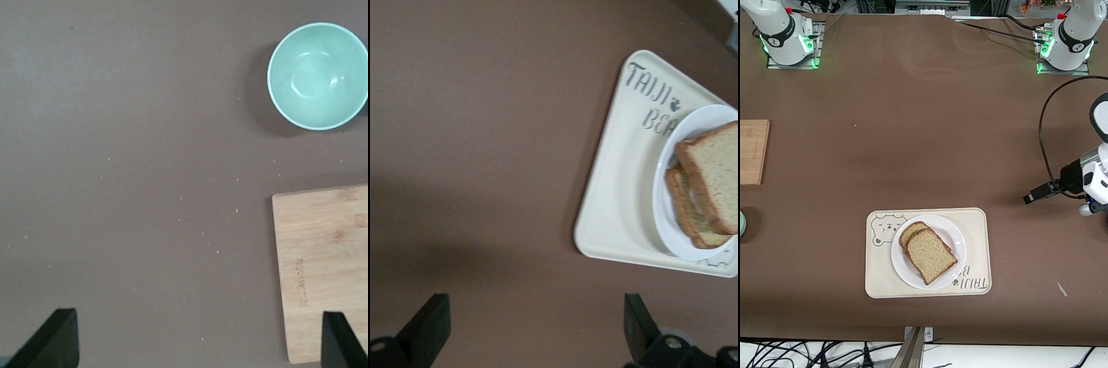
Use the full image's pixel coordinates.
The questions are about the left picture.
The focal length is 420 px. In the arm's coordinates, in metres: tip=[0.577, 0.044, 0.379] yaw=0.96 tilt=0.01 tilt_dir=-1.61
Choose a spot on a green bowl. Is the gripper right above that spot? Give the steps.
Green bowl: at (320, 74)
Where the gripper would land: (223, 179)
Offset right in the picture ≈ 0.120 m
Offset up in the picture ≈ 0.130 m
Picture right, in the arm's axes = (cos(yaw), sin(yaw)) = (cos(0.96), sin(0.96)) = (0.574, 0.819)
Picture up, in the arm's axes = (-sin(yaw), cos(yaw)) = (-0.819, 0.574)
Move = offset right × picture right + offset up × picture up = 0.120 × (0.574, 0.819) + 0.130 × (-0.819, 0.574) = (-0.038, 0.173) m
Goal = tip + move = (0.577, 0.044) + (-0.038, 0.173) = (0.539, 0.217) m
Length of the move = √((-0.038)² + 0.173²) = 0.177 m
Lined up (within 0.02 m)? 0.177 ≥ 0.02, so no
